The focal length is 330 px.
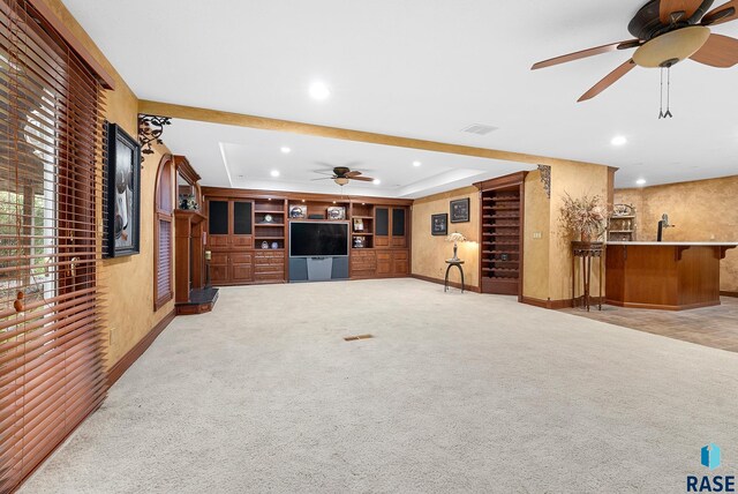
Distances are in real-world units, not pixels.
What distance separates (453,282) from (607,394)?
5738 millimetres

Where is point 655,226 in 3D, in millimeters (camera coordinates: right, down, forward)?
(7148, -503, 8328)

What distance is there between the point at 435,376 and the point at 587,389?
44.4 inches

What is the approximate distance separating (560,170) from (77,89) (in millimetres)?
6180

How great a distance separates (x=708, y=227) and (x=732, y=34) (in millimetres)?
7057

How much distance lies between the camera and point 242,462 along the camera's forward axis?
168cm

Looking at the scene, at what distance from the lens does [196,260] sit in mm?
6719

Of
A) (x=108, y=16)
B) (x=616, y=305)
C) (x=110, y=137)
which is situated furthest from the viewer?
(x=616, y=305)

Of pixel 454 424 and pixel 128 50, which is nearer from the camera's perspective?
pixel 454 424

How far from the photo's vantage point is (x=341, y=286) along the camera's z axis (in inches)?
314

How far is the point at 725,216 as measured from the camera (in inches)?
275

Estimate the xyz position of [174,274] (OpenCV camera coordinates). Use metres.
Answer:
(-2.89, 0.40, 4.96)

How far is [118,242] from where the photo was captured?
2.72 metres

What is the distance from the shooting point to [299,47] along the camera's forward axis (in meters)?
2.42

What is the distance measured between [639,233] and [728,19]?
341 inches

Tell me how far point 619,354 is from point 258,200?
7.89m

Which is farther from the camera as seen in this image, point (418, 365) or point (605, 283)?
point (605, 283)

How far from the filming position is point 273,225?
28.5ft

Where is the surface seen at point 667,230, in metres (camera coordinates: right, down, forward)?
(7.19, -0.40, 8.05)

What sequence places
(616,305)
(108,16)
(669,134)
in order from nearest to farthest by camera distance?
(108,16) < (669,134) < (616,305)

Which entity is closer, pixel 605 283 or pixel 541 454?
pixel 541 454

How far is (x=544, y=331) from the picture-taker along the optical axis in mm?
4125

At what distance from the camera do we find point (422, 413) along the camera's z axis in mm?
2156
